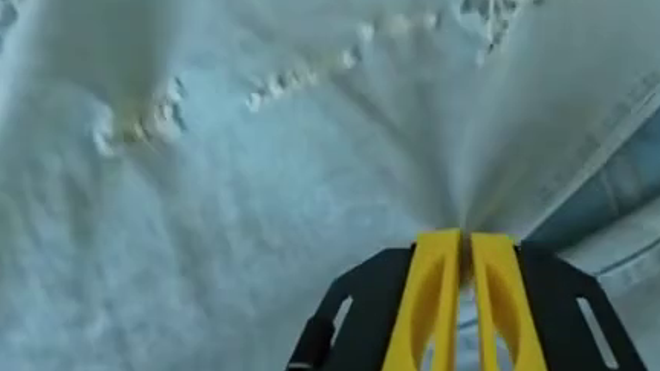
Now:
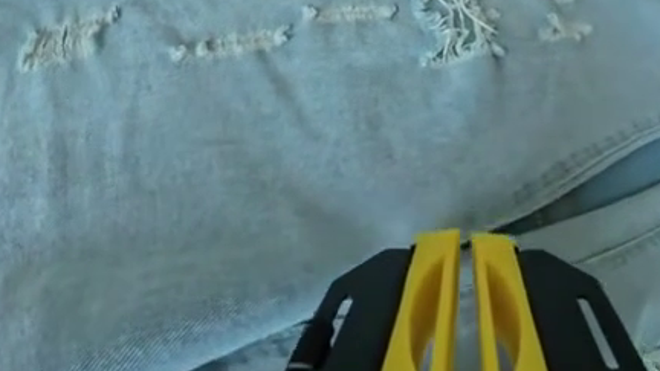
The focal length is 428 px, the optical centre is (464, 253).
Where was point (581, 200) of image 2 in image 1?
[646, 184]
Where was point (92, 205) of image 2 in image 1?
[223, 264]
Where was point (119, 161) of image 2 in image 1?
[238, 218]
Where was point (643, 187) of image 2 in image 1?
out of view
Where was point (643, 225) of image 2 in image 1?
out of view
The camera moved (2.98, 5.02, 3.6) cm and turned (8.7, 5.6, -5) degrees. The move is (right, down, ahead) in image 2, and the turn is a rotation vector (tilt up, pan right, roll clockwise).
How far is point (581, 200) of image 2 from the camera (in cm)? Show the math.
In image 1: (646, 184)
Lens distortion: too large to triangulate
Depth ≈ 33.0 cm
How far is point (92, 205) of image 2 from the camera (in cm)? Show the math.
In image 1: (223, 264)
Lens distortion: too large to triangulate
Depth ≈ 16.7 cm
